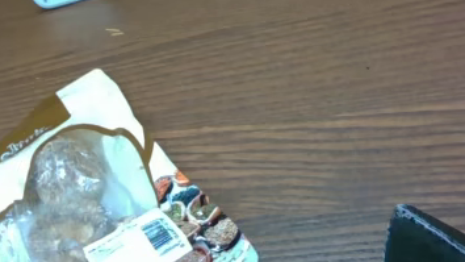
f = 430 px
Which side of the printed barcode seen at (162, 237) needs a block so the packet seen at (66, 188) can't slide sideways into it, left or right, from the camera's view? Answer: left
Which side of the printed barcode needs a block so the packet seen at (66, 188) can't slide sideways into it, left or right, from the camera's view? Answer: left
